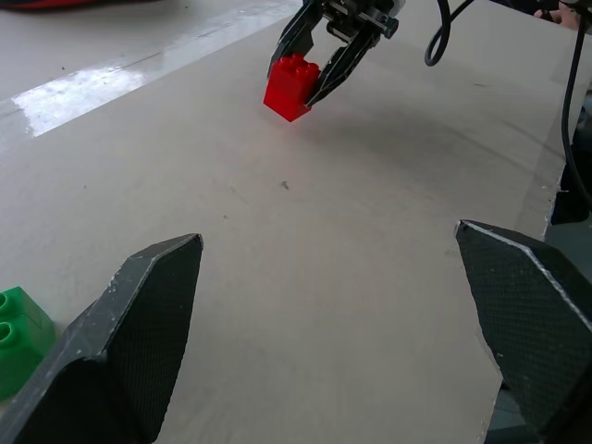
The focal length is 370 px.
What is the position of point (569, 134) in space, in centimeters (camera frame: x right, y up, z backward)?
(27.4, 8.9, -36.2)

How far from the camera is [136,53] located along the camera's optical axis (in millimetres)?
362

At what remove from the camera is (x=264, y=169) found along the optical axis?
27.6 cm

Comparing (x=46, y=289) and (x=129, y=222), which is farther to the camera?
(x=129, y=222)

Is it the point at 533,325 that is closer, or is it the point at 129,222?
the point at 533,325

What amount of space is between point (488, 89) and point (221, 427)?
422 mm

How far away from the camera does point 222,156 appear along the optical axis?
28.0cm

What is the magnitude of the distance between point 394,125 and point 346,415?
252mm

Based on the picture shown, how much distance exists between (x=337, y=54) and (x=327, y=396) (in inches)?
9.34

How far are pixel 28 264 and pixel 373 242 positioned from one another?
205 mm

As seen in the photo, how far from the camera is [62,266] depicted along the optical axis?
0.203 meters

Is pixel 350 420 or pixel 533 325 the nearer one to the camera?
pixel 533 325

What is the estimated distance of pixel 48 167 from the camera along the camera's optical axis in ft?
0.825

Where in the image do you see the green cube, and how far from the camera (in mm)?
[20, 339], 140 mm

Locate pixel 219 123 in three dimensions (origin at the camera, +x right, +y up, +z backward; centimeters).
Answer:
(-6.4, 8.4, -30.5)

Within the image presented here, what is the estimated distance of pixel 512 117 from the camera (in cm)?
37.1

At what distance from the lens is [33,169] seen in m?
0.248

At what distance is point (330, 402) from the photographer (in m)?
0.172
